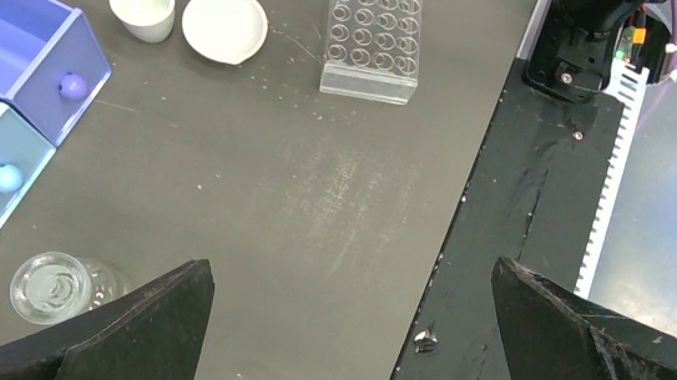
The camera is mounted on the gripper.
remaining stroke from fingertips to the purple bin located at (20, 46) (centimeters) = 25.1
the purple bin offset left or right of the fingertips (centimeters) = left: 25.4
